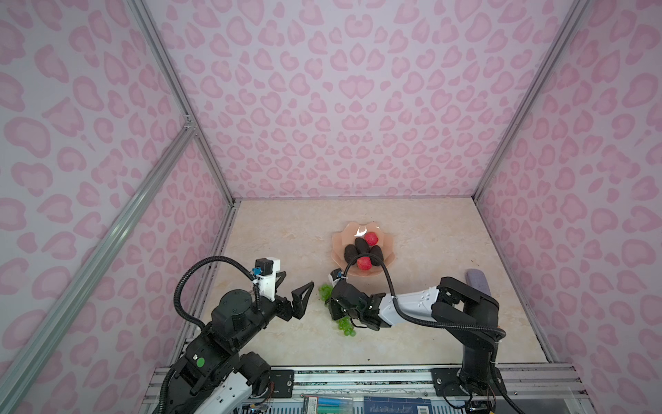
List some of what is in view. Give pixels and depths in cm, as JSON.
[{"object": "diagonal aluminium frame bar", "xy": [187, 128], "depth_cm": 92.1}]
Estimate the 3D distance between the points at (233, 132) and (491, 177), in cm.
110.9
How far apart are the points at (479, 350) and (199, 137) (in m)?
1.099
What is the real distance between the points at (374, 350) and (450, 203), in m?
0.750
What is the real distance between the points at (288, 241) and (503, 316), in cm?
83.6
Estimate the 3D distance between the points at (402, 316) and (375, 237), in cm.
44.0
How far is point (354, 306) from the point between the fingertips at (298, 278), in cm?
17.0
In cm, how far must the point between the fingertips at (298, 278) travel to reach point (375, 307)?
21.1
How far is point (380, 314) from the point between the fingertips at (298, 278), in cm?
22.4
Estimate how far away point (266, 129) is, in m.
1.003
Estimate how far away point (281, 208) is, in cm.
120.7
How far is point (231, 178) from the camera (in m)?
1.181
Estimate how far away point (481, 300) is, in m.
0.507
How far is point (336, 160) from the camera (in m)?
1.114
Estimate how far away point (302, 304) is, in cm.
60.5
